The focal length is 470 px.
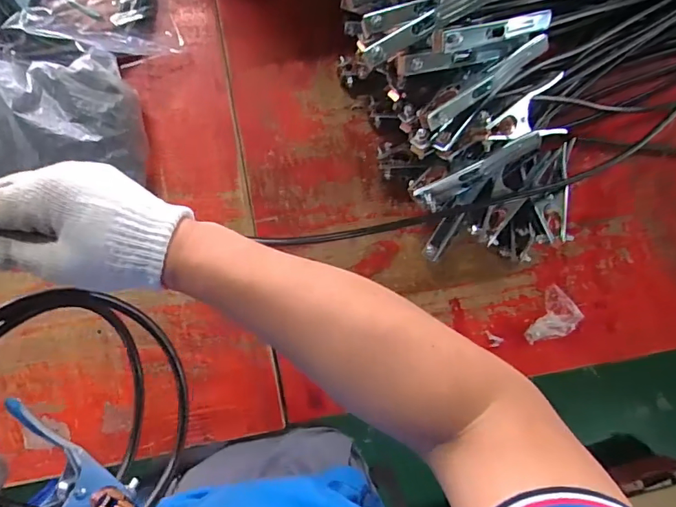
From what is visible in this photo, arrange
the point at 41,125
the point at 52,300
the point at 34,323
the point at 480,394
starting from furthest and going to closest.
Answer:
the point at 34,323, the point at 41,125, the point at 52,300, the point at 480,394

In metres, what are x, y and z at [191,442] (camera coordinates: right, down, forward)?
(-0.202, 0.260, 0.638)

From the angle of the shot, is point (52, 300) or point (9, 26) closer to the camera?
point (52, 300)

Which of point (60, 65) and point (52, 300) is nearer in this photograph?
point (52, 300)

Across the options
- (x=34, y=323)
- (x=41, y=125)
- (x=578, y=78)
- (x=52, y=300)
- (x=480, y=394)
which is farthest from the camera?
(x=578, y=78)

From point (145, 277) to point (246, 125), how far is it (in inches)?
17.16

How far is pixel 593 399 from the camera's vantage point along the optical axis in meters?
1.790

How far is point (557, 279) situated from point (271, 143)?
47.1 centimetres

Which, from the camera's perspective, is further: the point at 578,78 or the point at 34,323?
the point at 578,78

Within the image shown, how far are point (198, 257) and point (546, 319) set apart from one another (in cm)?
57.1

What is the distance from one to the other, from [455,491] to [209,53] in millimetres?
656

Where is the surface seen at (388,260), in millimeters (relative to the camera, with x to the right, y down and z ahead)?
(72, 10, 693)

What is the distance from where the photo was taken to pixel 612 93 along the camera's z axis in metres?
0.784

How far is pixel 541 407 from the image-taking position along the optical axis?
0.296 metres

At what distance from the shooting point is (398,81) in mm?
607

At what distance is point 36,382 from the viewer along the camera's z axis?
24.52 inches

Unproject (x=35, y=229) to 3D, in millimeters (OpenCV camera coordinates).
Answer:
(-194, -16, 291)

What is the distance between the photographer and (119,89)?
1.997 ft

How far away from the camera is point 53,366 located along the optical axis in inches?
24.77

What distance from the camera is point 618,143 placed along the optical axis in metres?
0.744

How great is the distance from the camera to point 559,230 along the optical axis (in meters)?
0.650

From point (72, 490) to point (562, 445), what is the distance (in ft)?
1.162

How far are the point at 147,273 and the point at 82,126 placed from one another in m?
0.379
